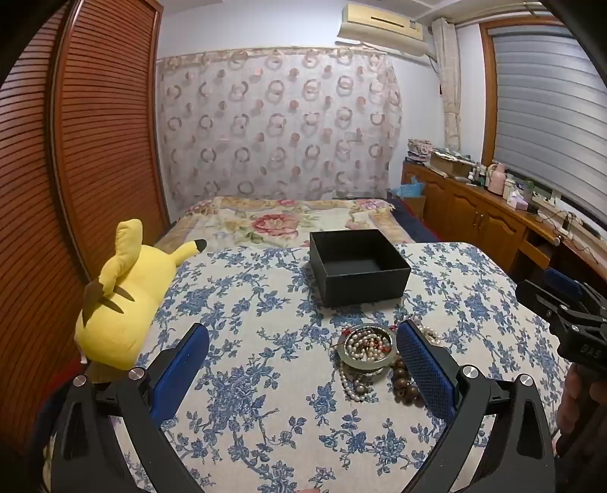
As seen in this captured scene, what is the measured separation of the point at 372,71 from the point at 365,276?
90.56 inches

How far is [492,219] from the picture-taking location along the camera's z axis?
3.702 feet

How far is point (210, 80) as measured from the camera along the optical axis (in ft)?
4.974

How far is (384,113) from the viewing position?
1.841 m

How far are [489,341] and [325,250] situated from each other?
1.047 feet

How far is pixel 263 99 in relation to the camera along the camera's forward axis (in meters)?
1.703

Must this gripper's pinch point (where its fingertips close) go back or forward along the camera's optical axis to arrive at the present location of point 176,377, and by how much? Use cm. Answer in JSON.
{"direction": "back", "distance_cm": 5.9}

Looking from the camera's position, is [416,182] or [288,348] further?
[416,182]

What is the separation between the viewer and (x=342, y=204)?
148.4 cm

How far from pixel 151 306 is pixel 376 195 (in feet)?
7.405

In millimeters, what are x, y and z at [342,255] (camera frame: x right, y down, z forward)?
(70, -5, 421)

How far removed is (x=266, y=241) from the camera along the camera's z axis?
106.8 cm

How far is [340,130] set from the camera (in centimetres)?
192.9

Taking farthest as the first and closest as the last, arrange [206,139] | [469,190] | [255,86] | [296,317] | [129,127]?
[206,139]
[255,86]
[469,190]
[129,127]
[296,317]

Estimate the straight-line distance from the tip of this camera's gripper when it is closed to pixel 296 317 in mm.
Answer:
184

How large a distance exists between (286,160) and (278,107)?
20.38 inches

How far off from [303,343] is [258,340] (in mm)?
56

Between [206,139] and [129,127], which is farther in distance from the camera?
[206,139]

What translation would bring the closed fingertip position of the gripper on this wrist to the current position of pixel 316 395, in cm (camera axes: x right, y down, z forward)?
(1.4, 10.8, 8.3)

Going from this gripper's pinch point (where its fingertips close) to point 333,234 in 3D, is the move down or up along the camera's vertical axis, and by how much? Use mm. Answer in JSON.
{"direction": "up", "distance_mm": 76}

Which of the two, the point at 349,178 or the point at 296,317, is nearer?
the point at 296,317

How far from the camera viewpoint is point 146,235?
98.8cm

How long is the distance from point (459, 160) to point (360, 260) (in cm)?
168.0

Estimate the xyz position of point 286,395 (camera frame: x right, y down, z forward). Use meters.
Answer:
(-0.017, 0.143, 0.213)

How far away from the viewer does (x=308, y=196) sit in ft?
7.351

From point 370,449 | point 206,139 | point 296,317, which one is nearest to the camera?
point 370,449

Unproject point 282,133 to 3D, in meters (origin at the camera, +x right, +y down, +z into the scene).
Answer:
(-0.184, -1.127, 1.891)
